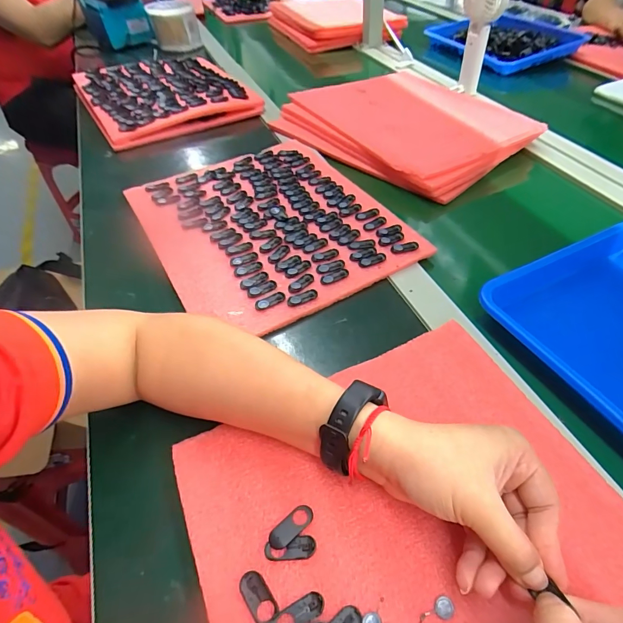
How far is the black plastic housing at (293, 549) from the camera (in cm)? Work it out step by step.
Edge pixels: (264, 554), (316, 545)
Physical size ~ 3.3 cm
Size in pixels = sqrt((316 - 264)**2 + (554 - 545)**2) = 53 px
Focal length ~ 380 px
Distance = focal length * physical size / size in pixels = 380 * 3.3 / 53 = 23.7 cm
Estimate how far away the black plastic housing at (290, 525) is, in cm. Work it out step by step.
Edge pixels: (270, 547), (311, 508)
Physical size ~ 3.6 cm
Size in pixels = sqrt((311 - 270)**2 + (547 - 508)**2) = 57 px
Distance = focal length * physical size / size in pixels = 380 * 3.6 / 57 = 24.0 cm
